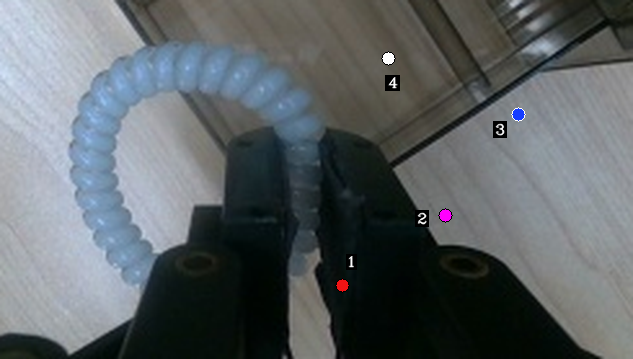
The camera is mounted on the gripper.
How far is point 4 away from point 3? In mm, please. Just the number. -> 43
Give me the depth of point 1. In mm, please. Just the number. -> 82
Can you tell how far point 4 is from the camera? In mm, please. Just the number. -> 167
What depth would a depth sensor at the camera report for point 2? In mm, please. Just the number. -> 177
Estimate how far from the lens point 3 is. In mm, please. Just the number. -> 176
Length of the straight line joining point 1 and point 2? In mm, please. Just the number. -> 101
